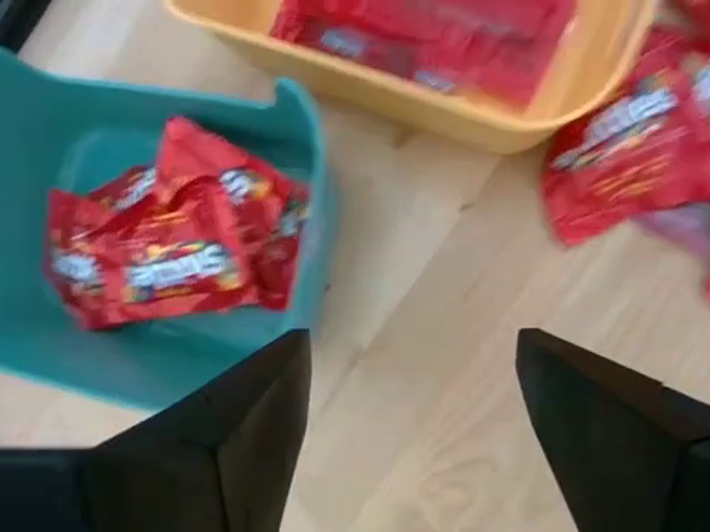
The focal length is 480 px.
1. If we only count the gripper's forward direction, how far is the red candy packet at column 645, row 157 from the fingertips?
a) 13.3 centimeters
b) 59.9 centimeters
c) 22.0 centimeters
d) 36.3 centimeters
a) 13.3 centimeters
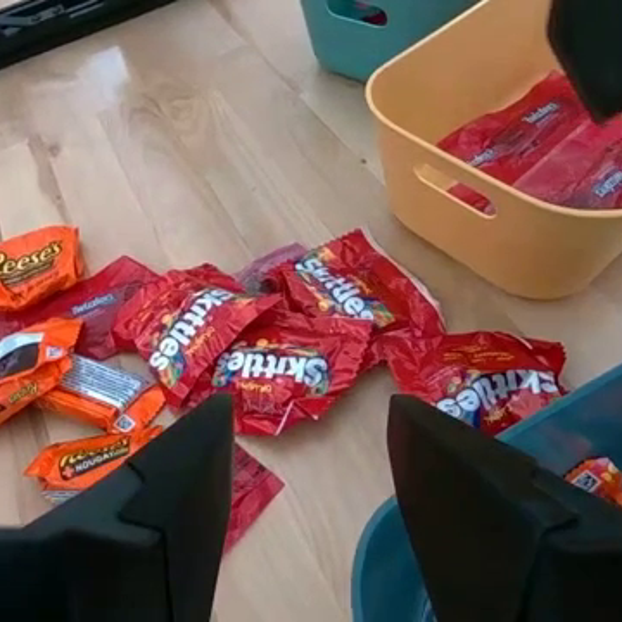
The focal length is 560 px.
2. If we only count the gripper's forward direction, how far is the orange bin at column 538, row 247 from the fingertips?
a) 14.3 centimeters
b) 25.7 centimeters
a) 14.3 centimeters
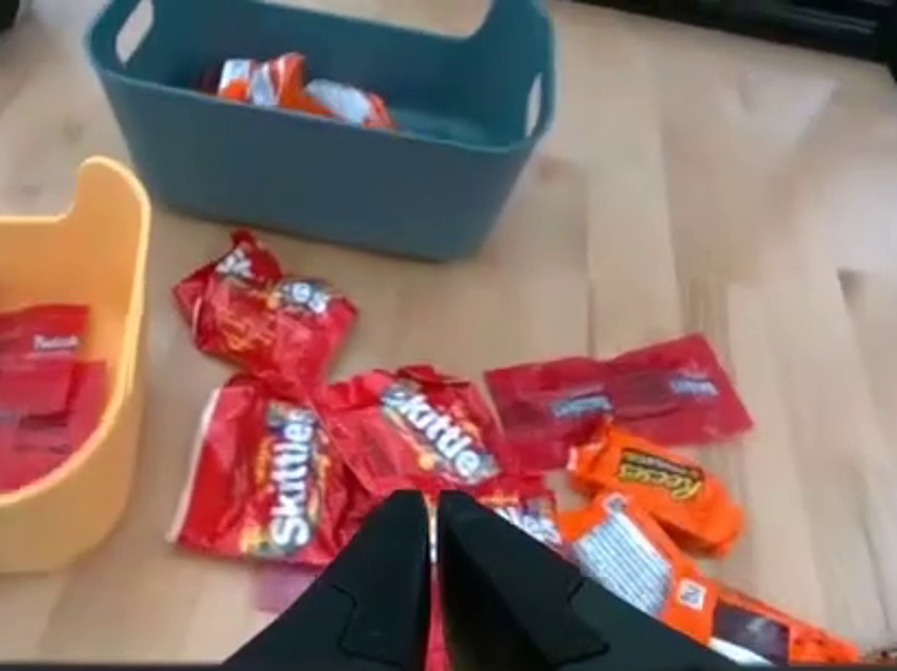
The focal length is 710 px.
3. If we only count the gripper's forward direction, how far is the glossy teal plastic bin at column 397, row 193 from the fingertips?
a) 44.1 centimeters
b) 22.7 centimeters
b) 22.7 centimeters
